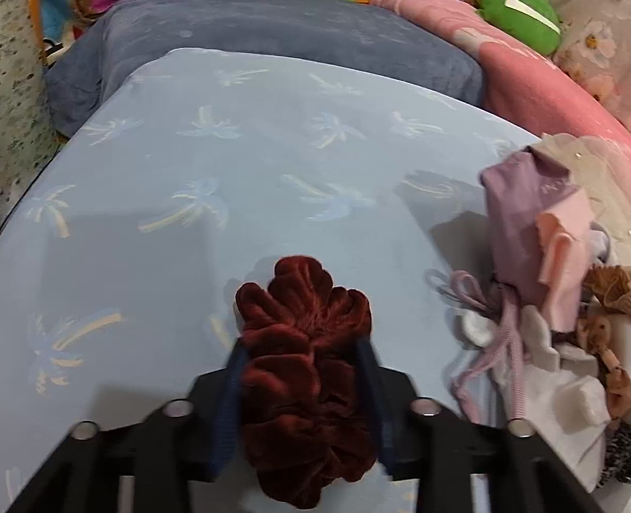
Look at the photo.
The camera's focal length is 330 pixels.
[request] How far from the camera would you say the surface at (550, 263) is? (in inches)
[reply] approximately 4.7 inches
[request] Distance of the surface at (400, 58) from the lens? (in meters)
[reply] approximately 0.473 meters
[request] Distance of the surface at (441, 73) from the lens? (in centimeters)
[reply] approximately 52.5 centimeters
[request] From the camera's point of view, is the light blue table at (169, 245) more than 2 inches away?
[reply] yes
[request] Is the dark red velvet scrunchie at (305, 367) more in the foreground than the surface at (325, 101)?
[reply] yes
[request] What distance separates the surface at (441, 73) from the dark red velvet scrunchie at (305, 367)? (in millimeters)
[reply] approximately 623 millimeters
